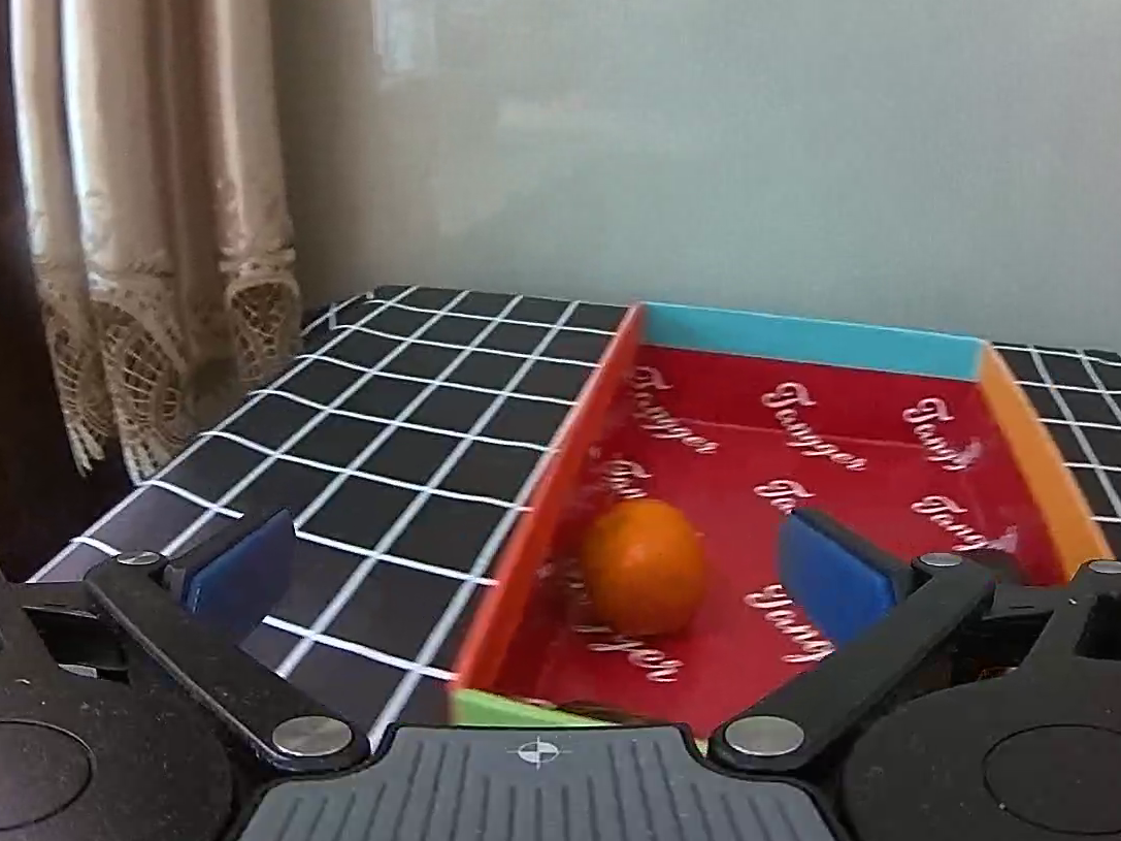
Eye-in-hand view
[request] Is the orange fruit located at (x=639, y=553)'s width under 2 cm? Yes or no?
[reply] no
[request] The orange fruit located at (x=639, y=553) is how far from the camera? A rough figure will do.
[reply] Somewhere near 22 cm.
